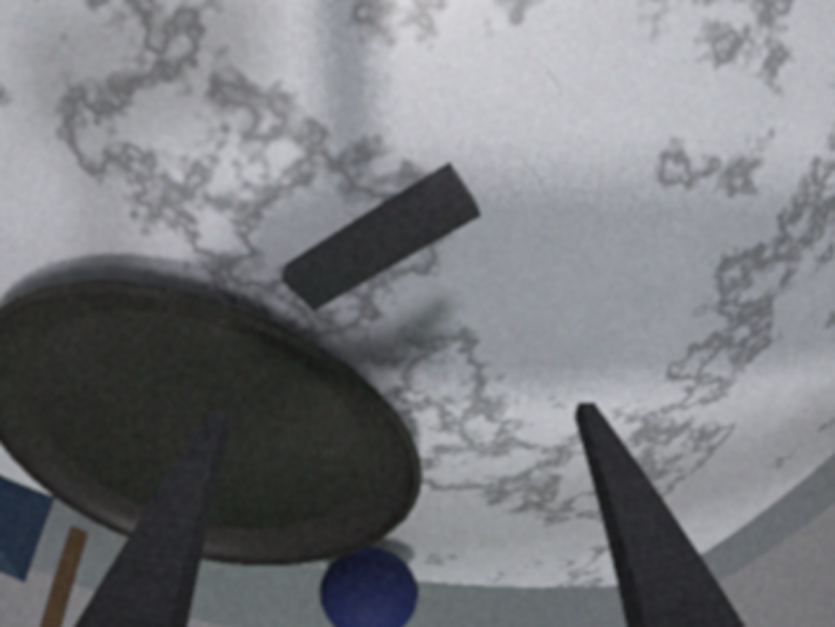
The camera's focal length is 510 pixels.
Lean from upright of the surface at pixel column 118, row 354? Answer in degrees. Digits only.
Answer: 90
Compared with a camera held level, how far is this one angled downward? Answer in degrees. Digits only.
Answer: 50
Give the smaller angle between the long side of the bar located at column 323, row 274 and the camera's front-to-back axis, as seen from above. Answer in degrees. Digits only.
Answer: 62
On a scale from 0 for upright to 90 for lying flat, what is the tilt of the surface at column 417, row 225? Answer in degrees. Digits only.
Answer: 90
